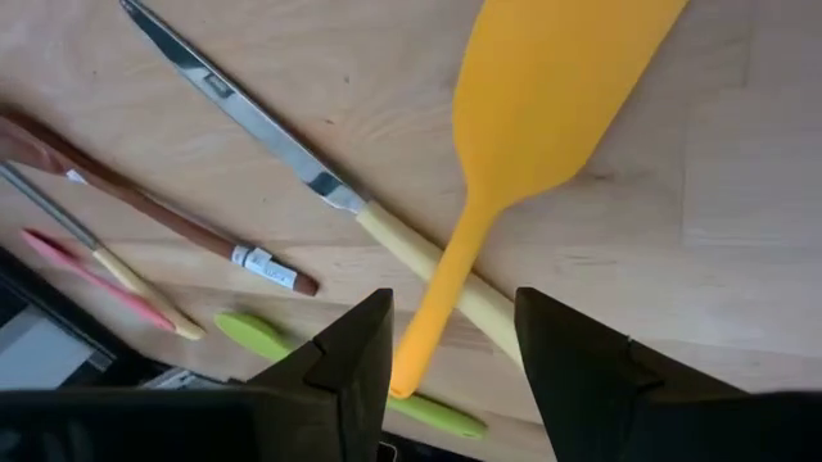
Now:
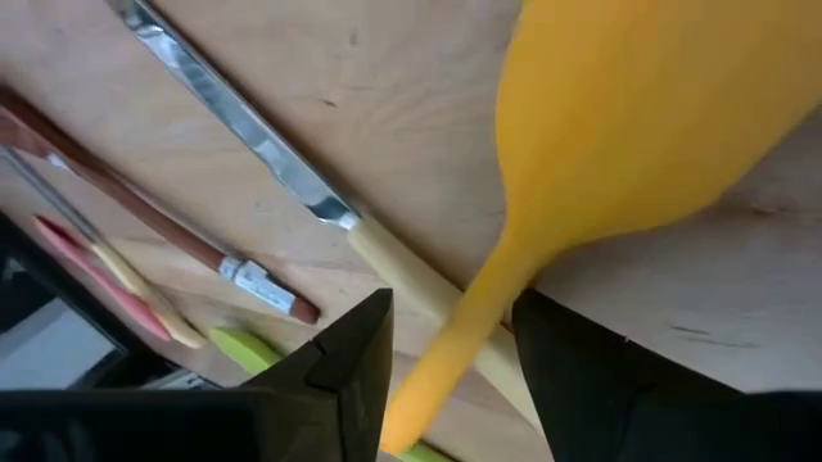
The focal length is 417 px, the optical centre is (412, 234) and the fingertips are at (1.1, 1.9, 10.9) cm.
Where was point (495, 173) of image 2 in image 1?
[453, 158]
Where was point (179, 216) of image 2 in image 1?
[192, 215]
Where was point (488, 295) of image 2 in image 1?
[462, 249]
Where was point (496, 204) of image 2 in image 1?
[455, 183]
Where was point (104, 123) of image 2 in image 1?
[125, 142]
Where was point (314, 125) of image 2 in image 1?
[320, 135]
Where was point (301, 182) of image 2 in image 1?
[316, 178]
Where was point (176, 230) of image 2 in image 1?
[190, 227]
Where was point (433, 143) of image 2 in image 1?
[407, 146]
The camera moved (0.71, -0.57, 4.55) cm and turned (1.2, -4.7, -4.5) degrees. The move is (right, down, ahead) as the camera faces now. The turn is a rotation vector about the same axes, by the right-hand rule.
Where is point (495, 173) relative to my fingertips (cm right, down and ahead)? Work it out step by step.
Match in image 1: (453, 158)
Lens distortion: small
With the camera's turn undone = (453, 158) rotated by (-1.2, 4.7, 4.5) degrees = (493, 171)
Shift in x = 493 − 495 = -2 px, too small to triangulate
Estimated depth ≈ 9.3 cm
Right of the camera = (x − centre x) × depth / focal length = (495 − 412) × 9.3 / 417 = 1.9 cm
Down from the camera = (y − centre y) × depth / focal length = (173 − 234) × 9.3 / 417 = -1.4 cm
From the fingertips = (right, down, depth) − fingertips = (1.9, -1.4, 9.3) − (1.1, 1.9, 10.9) = (0.8, -3.3, -1.6) cm
Between the fingers? no
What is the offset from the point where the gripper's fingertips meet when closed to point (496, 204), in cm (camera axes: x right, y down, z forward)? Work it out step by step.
Match in image 1: (455, 183)
Lens distortion: small
With the camera's turn undone = (455, 183) rotated by (-1.2, 4.7, 4.5) degrees = (493, 196)
Shift in y = 196 − 204 = -8 px, too small to triangulate
Estimated depth ≈ 9.9 cm
Right of the camera = (x − centre x) × depth / focal length = (496 − 412) × 9.9 / 417 = 2.0 cm
Down from the camera = (y − centre y) × depth / focal length = (204 − 234) × 9.9 / 417 = -0.7 cm
From the fingertips = (right, down, depth) − fingertips = (2.0, -0.7, 9.9) − (1.1, 1.9, 10.9) = (0.9, -2.6, -1.0) cm
Between the fingers? no
